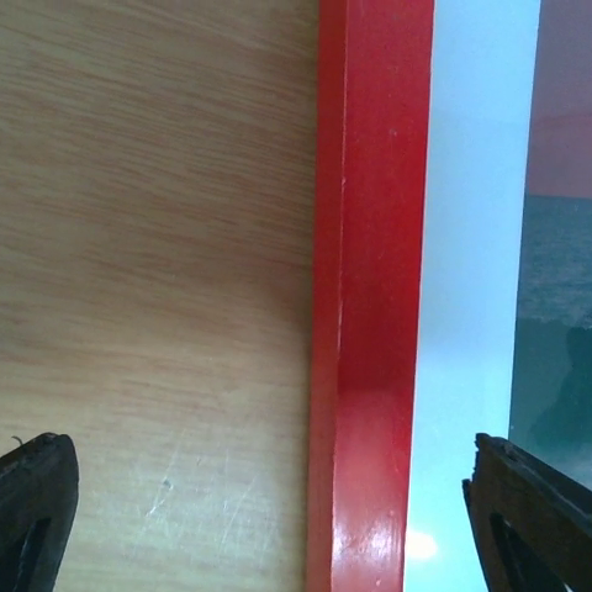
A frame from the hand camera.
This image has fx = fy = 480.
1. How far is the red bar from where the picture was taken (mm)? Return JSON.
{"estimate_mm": 106}
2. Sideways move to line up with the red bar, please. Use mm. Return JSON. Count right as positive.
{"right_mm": 22}
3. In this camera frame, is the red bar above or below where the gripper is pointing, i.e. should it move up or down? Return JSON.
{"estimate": "up"}
